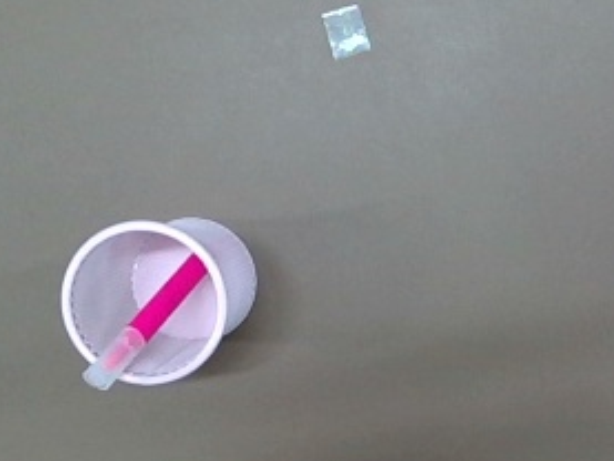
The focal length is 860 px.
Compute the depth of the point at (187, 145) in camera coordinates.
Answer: Around 56.8 centimeters
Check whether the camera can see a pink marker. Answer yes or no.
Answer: Yes
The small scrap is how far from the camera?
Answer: Around 54.5 centimeters
